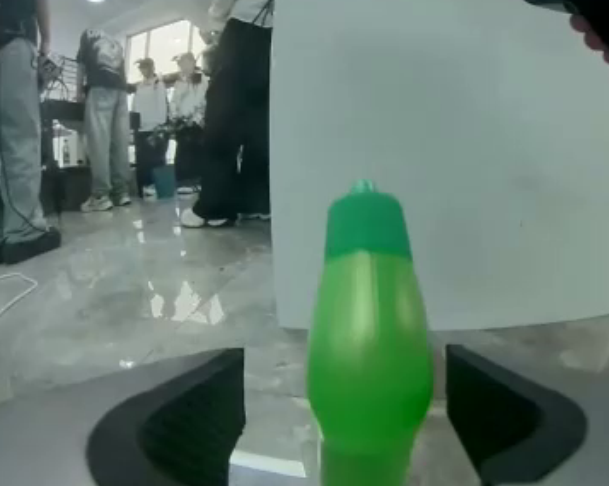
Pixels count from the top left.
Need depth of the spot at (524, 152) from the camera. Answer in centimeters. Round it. About 27 centimeters.
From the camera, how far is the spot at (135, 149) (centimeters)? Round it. About 269 centimeters.
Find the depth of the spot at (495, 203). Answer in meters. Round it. About 0.30 meters.
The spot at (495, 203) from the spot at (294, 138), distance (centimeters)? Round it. About 30 centimeters.
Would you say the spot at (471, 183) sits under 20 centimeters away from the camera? No.
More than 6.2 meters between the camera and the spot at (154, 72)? No.
